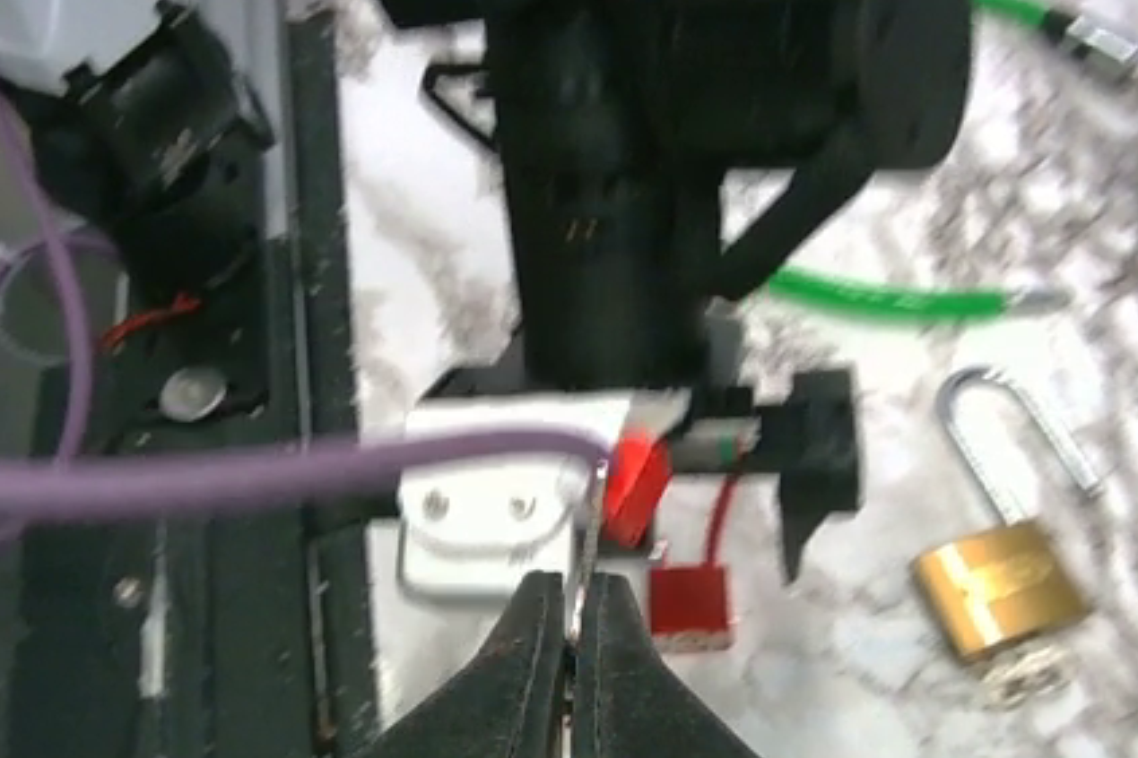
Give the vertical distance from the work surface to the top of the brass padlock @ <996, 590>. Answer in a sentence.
Measured up from the work surface, the highest point of the brass padlock @ <996, 590> is at 1.6 centimeters.
